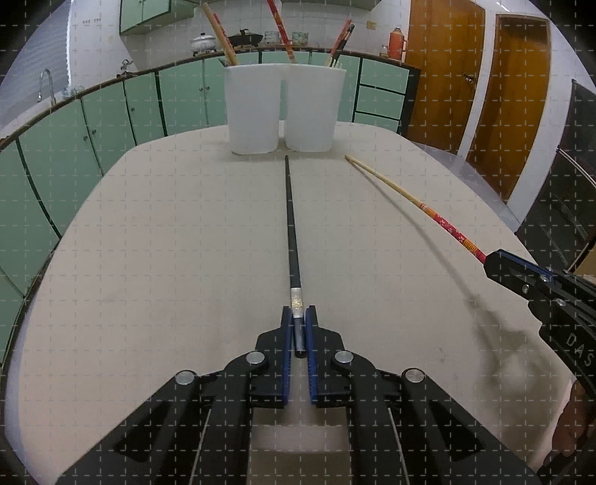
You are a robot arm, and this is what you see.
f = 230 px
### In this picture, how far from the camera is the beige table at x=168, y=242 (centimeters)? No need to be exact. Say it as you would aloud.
Seventeen centimetres

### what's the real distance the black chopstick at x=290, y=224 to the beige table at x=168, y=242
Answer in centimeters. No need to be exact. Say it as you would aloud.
Ten centimetres

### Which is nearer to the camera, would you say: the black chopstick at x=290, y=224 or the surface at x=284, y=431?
The surface at x=284, y=431

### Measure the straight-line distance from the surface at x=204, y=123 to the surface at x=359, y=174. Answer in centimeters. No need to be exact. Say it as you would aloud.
One hundred eighty-nine centimetres

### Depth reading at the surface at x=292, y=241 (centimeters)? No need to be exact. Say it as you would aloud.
Seventeen centimetres

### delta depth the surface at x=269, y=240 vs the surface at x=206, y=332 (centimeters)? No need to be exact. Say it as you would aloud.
Five centimetres

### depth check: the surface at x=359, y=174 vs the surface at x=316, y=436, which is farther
The surface at x=359, y=174

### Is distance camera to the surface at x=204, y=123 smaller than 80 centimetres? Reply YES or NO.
NO

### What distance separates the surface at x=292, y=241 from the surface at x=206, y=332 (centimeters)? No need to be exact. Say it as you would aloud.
Nine centimetres

